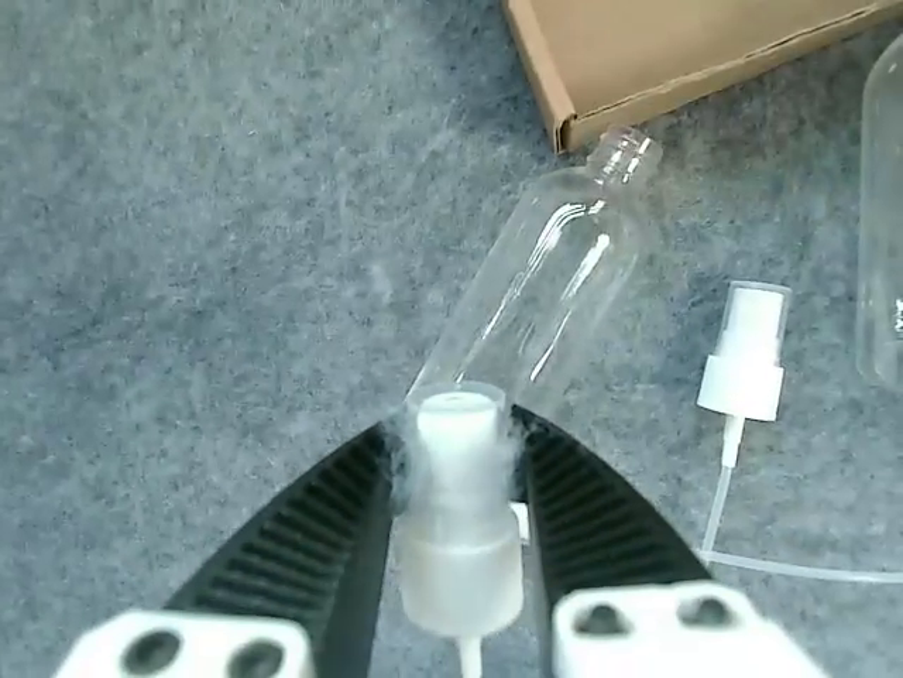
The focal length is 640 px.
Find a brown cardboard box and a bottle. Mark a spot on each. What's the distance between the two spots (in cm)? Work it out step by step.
Brown cardboard box: pixel (607, 62), depth ~ 20.4 cm
Bottle: pixel (518, 335), depth ~ 21.9 cm
Gap in the image plane ~ 9.1 cm
Depth gap = 21.9 - 20.4 = 1.5 cm
Total distance = sqrt(gap in the image plane**2 + depth gap**2) = sqrt(9.1**2 + 1.5**2) = 9.2 cm
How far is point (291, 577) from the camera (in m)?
0.089
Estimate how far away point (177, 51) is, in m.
0.229
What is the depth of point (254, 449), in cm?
23.9
